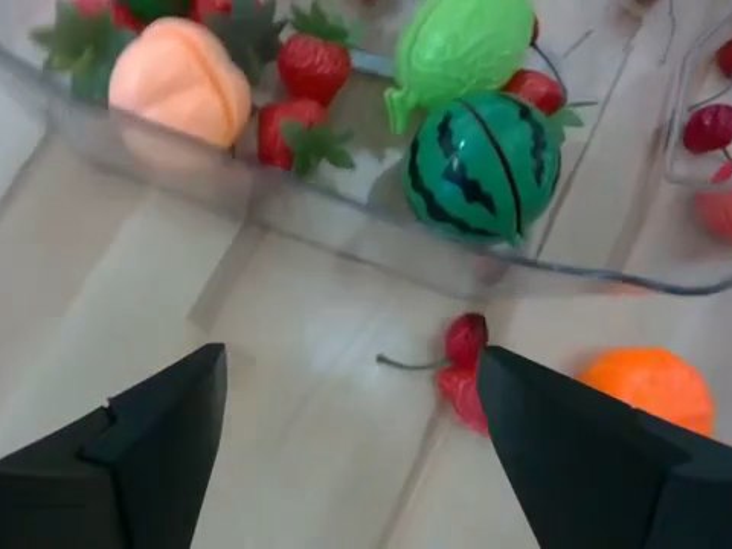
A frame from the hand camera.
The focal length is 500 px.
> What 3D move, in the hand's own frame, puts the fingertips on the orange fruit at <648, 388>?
right 13.0 centimetres, then down 5.6 centimetres, then forward 7.9 centimetres
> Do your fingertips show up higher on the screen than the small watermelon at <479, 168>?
no
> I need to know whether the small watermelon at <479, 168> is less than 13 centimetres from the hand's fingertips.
yes
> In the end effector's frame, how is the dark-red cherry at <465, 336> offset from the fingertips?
right 5.8 centimetres, then down 4.1 centimetres, then forward 9.7 centimetres
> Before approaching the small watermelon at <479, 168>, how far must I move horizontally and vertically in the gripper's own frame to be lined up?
right 5.1 centimetres, then up 3.3 centimetres
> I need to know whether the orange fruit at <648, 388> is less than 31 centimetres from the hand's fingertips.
yes
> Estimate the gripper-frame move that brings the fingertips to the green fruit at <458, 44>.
right 5.1 centimetres, then up 7.7 centimetres, then forward 12.9 centimetres
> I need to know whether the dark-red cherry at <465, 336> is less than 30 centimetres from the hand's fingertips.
yes
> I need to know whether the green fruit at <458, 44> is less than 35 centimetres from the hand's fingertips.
yes
